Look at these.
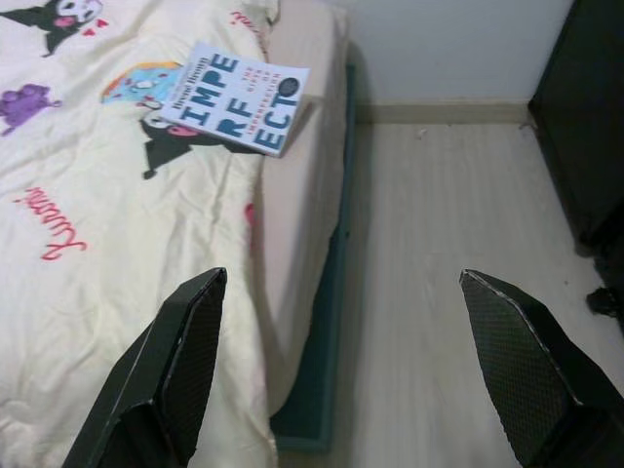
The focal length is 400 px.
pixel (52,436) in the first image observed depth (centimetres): 40
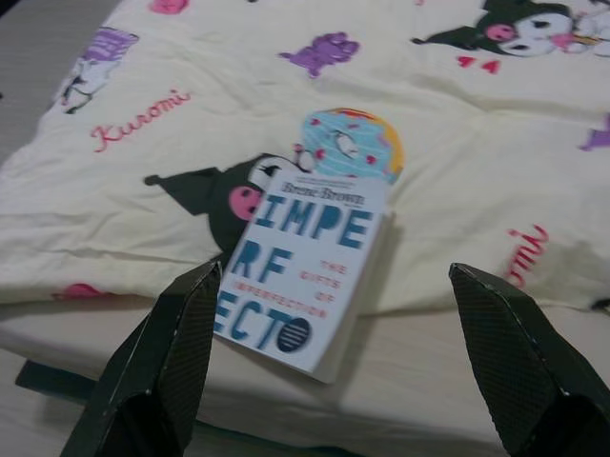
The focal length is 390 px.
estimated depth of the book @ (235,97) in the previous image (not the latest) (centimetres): 60
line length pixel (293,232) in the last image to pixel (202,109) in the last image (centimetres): 23
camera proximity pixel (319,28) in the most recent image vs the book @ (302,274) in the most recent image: book @ (302,274) in the most recent image
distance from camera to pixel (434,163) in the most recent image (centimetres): 44
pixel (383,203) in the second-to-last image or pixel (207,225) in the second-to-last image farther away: pixel (383,203) in the second-to-last image
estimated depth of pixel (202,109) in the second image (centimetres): 52
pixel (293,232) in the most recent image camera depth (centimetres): 41
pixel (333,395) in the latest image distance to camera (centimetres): 37
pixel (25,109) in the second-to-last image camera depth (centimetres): 63
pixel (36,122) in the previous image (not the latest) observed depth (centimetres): 61
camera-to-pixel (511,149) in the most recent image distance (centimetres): 43
